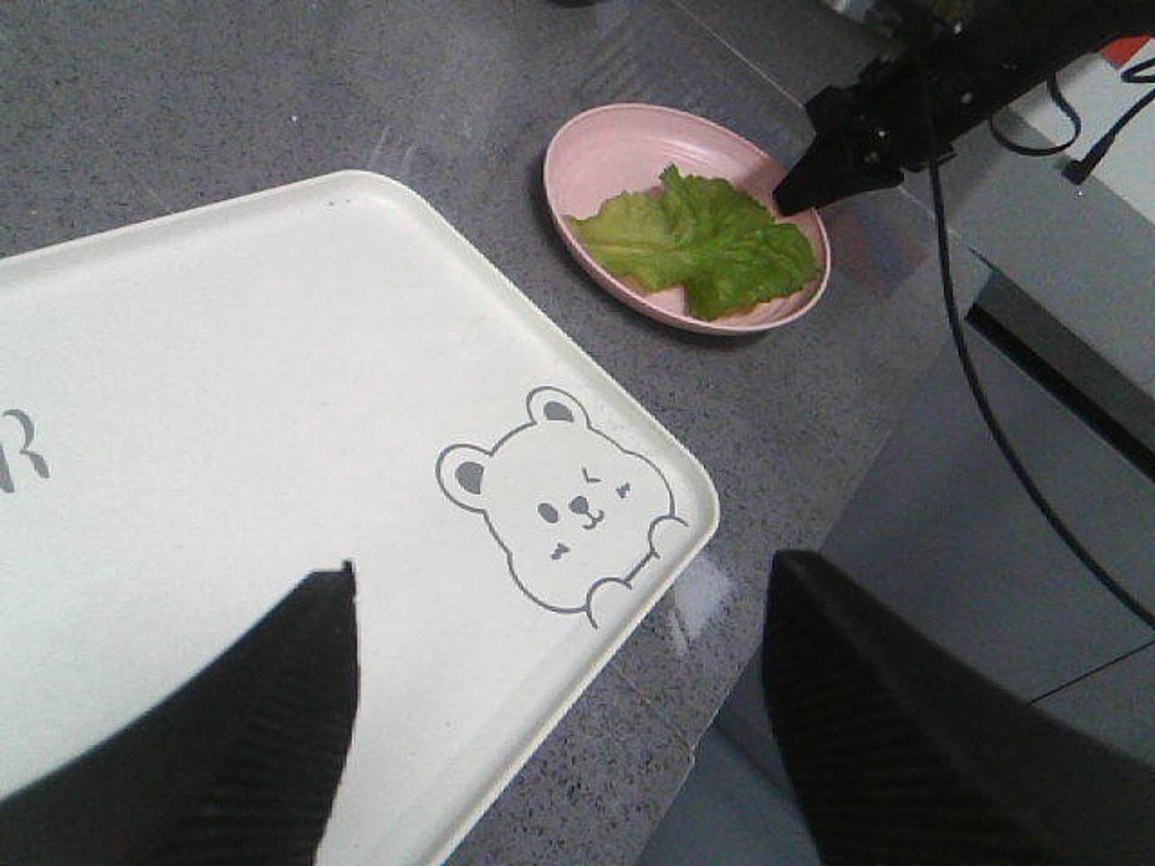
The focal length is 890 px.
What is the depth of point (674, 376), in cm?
51.6
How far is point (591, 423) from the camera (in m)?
0.451
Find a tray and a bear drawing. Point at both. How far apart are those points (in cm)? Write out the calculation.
Tray: at (275, 386), depth ≈ 37.6 cm
Bear drawing: at (571, 504), depth ≈ 40.8 cm
Gap in the image plane ≈ 13.6 cm
Depth gap = 40.8 - 37.6 = 3.2 cm
Total distance = sqrt(gap in the image plane^2 + depth gap^2) = sqrt(13.6^2 + 3.2^2) = 14.0 cm
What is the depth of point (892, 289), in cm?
71.6
